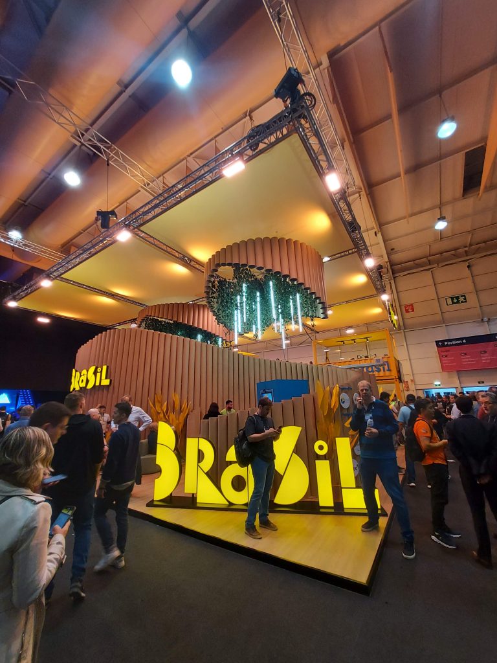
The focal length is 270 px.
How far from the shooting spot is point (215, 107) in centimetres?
444

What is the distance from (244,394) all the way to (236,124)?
653 cm

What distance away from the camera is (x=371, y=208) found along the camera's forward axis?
25.8ft

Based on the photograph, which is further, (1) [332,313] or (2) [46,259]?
(1) [332,313]

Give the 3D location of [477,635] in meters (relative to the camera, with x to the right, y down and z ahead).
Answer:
(1.39, 1.84, 1.63)

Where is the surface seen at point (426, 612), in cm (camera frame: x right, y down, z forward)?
(120, 189, 182)

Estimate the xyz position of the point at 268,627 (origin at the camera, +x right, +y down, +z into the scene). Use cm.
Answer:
(13, 189, 173)

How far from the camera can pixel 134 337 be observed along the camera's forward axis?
311 inches

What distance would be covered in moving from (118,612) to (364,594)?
1763 mm

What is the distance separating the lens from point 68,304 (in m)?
10.8

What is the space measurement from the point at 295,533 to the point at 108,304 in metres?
10.7

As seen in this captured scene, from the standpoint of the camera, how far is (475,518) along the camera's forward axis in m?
2.41

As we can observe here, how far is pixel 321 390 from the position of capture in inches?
145

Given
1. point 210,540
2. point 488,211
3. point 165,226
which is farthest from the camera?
point 488,211

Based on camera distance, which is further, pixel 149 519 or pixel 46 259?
pixel 46 259

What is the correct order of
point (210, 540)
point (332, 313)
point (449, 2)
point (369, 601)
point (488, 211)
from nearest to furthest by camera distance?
1. point (369, 601)
2. point (210, 540)
3. point (449, 2)
4. point (488, 211)
5. point (332, 313)

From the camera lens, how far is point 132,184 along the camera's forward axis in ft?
20.1

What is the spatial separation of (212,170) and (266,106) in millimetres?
1617

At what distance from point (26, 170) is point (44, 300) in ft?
21.4

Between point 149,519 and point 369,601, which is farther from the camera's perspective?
point 149,519

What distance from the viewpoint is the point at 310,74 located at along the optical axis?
13.2 ft

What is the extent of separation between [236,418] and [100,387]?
5.80 metres

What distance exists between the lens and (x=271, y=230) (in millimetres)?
6449
